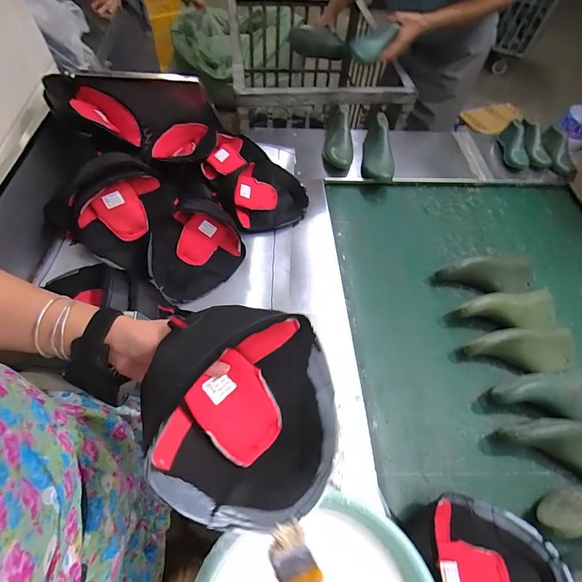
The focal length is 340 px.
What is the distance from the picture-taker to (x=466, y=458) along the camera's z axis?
2.056ft

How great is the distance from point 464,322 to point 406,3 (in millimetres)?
1110

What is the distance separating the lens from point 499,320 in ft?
2.52

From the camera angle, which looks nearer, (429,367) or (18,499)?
(18,499)

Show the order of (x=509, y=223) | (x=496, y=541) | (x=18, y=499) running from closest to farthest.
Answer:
(x=18, y=499), (x=496, y=541), (x=509, y=223)

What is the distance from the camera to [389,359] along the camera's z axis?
0.72 m

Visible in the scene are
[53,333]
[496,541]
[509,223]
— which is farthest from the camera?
[509,223]

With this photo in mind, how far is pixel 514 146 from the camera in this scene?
3.474 feet

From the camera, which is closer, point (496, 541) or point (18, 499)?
point (18, 499)

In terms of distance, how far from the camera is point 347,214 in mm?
946

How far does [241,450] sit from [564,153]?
131.5 cm

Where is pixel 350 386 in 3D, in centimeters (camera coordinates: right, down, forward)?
(11.6, 18.7, 65.9)

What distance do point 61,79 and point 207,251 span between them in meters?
0.46

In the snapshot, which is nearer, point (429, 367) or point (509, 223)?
point (429, 367)

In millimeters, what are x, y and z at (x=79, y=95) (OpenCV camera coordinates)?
(-470, -433, 745)

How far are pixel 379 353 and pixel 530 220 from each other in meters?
0.65

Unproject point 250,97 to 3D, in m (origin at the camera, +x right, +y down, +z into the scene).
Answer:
(-0.125, -0.602, 1.045)

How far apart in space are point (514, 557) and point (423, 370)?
0.32 m

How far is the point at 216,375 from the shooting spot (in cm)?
34.2

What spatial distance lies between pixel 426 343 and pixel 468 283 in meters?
0.23

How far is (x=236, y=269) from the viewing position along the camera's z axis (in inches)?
29.59

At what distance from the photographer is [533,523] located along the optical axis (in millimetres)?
540

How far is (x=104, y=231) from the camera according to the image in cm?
68.4
